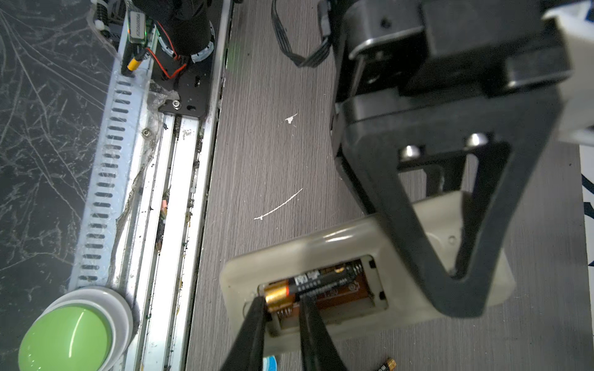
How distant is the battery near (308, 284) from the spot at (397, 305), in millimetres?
39
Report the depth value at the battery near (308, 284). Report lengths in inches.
4
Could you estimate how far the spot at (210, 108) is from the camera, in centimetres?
28
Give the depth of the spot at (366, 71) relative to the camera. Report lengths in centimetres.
7
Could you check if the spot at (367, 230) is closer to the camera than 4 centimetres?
No.
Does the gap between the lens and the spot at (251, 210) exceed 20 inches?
No.
